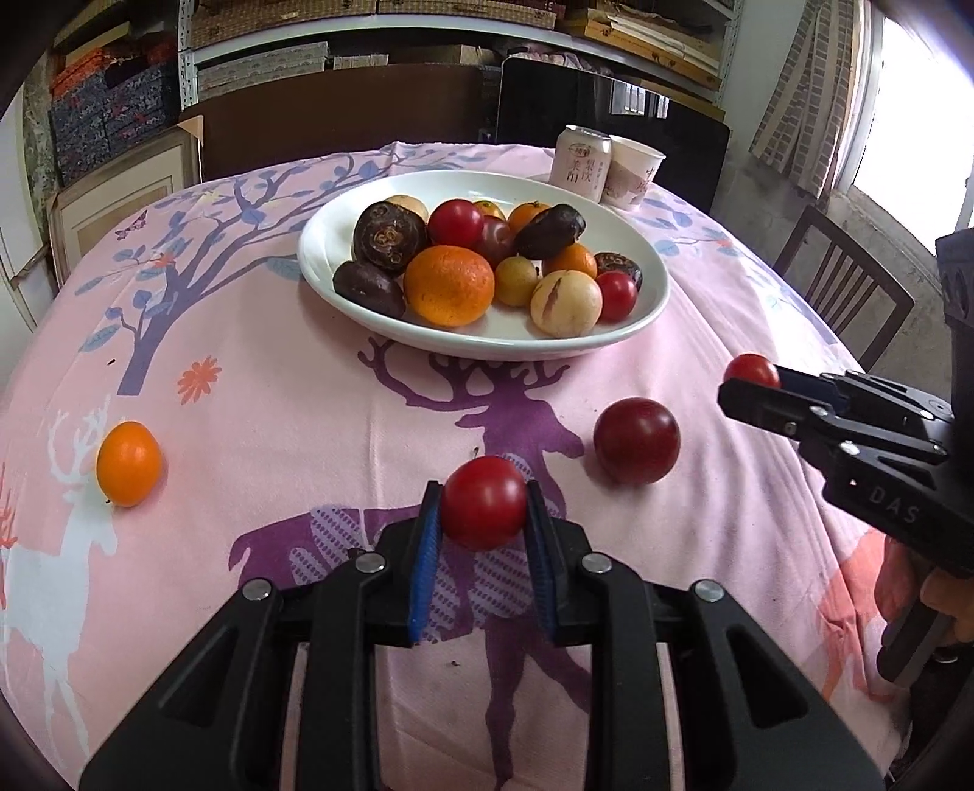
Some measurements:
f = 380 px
[request] If an editor dragged the two together until they overlapped, respecting occlusion by depth, which of the red cherry tomato @ (485, 495) or the glossy red tomato @ (455, 223) would stay fully visible?
[reply] the red cherry tomato
[request] Which fits the blank to make this false, closer to or farther from: 'the small orange @ (448, 284) is ___ the camera than the red cherry tomato @ (485, 495)'?
[reply] closer to
